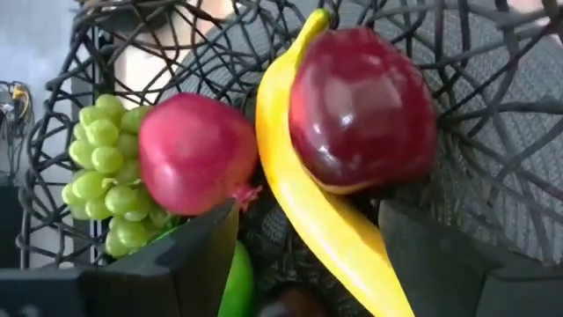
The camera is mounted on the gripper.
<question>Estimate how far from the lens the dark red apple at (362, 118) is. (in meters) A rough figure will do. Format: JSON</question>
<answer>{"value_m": 0.12}</answer>
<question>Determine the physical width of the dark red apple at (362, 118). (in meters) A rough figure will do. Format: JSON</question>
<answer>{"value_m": 0.07}</answer>
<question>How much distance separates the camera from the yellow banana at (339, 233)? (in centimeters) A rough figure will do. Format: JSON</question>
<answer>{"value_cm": 15}</answer>
